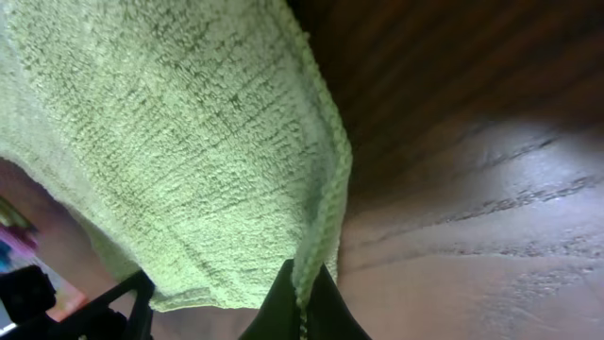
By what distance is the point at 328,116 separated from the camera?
6.9 centimetres

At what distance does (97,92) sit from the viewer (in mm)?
108

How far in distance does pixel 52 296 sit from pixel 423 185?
13.38 inches

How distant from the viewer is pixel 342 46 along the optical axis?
2.41 inches

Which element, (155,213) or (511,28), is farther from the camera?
(155,213)

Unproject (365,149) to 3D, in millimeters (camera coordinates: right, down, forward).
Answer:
(16, -5, 75)

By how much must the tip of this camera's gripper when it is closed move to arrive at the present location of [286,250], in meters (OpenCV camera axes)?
(-0.005, -0.004, 0.022)

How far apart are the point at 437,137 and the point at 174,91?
0.232 feet

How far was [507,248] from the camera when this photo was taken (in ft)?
0.243

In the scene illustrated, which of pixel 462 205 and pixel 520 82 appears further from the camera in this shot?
pixel 462 205

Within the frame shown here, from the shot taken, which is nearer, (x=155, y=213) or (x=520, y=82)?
(x=520, y=82)

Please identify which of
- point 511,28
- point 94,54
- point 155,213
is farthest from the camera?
point 155,213

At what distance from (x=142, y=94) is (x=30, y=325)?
0.263m

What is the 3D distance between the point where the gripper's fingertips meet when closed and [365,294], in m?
0.038

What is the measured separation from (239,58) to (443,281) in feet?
0.282

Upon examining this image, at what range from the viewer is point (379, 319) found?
0.415 feet

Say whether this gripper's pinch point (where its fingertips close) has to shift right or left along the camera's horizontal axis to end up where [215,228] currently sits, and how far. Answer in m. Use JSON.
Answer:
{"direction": "left", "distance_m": 0.036}

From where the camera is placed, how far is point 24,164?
221 mm

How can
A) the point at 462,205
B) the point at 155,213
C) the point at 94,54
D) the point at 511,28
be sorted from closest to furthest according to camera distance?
the point at 511,28 < the point at 462,205 < the point at 94,54 < the point at 155,213

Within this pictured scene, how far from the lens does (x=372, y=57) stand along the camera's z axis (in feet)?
0.197

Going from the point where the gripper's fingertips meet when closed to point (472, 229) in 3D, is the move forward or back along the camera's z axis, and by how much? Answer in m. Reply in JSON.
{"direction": "back", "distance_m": 0.020}

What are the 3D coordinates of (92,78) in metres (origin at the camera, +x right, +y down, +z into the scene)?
(-0.071, -0.031, 0.104)

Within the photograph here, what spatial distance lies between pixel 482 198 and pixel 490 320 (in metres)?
0.051

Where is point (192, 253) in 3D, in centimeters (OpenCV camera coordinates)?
(-5.8, 4.6, 16.5)

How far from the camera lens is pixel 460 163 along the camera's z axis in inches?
2.59

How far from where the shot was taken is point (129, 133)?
0.115 meters
